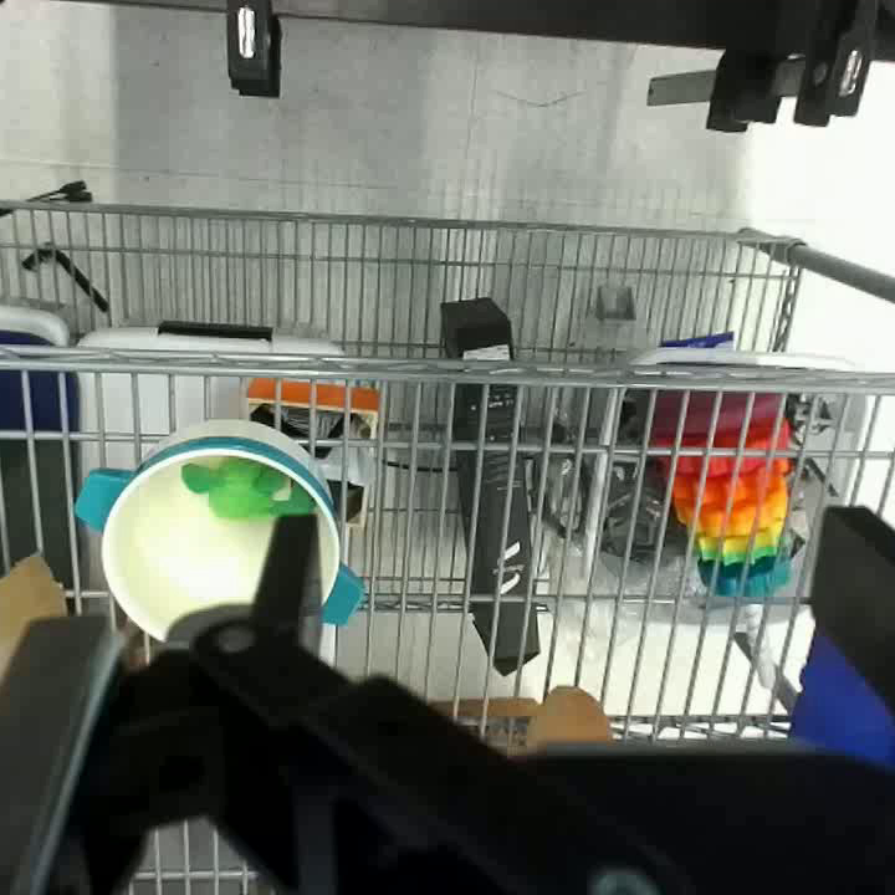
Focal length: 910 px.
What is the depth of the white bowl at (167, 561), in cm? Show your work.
True span ≈ 12.9 cm
Edges: (106, 579), (333, 504)
Apparent span = √((333 − 106)² + (579 − 504)²) = 239 px
Depth = focal length × true span / apparent span = 910 × 12.9 / 239 = 49.1 cm
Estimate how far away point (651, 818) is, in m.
0.09
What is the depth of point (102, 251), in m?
1.18
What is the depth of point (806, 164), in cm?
123.8
